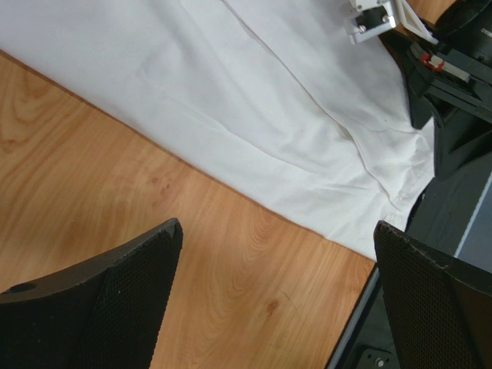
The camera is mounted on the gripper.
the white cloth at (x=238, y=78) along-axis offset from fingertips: 6.6 in
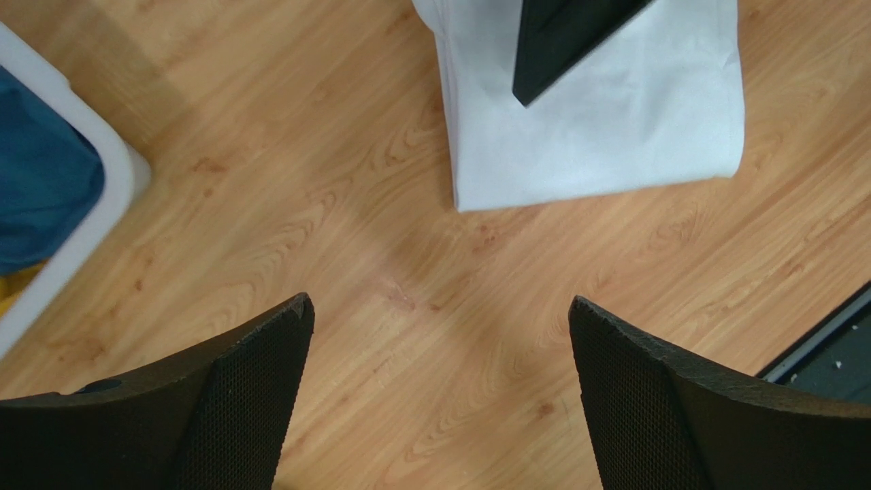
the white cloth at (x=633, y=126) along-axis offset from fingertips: 7.9 in
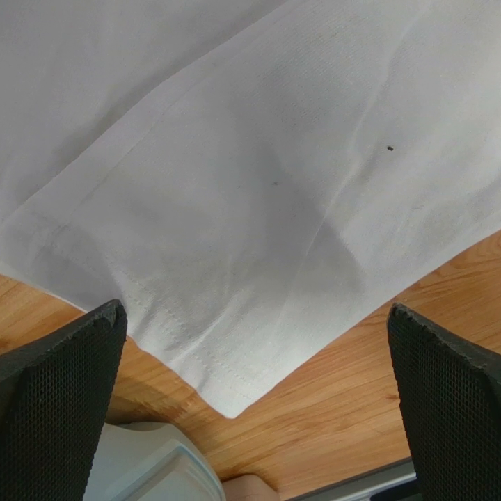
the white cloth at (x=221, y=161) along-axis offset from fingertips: 1.1 in
